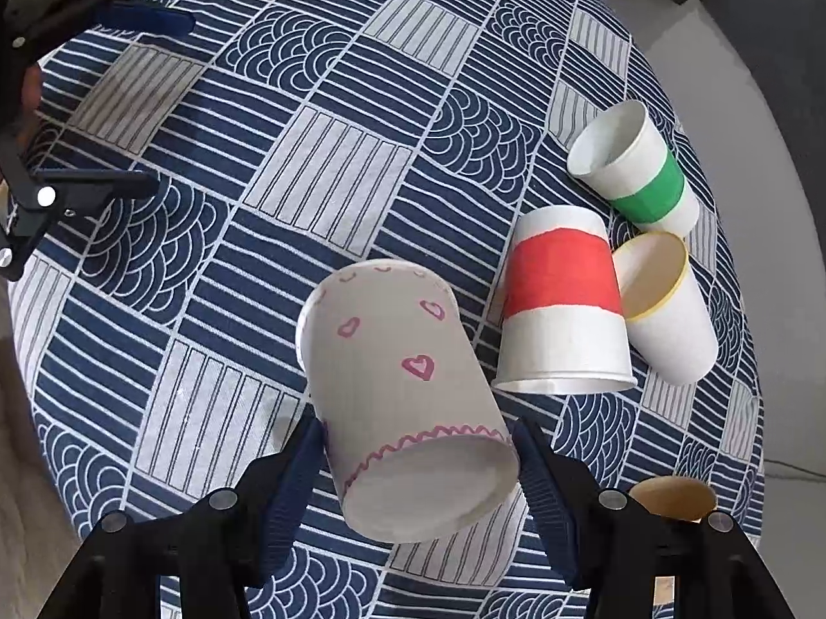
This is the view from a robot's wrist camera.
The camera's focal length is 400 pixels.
<question>narrower than 90 millimeters, the heart-print cup at x=422, y=457?
A: No
B: Yes</question>
<answer>B</answer>
<question>For the heart-print cup at x=422, y=457 and the yellow-rimmed white cup at x=669, y=324, whose distance to the camera is larger?
A: the yellow-rimmed white cup
B: the heart-print cup</question>
<answer>A</answer>
